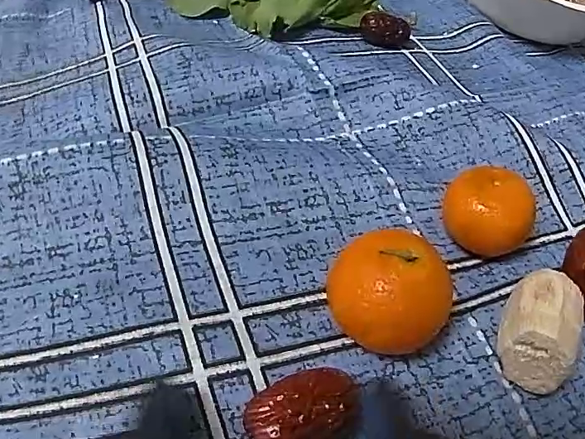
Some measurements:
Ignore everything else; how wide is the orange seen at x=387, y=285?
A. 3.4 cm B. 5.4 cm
A.
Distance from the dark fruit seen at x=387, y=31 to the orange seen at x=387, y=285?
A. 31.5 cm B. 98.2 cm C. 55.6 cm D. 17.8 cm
D.
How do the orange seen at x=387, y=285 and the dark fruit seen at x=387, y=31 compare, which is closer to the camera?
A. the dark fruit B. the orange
B.
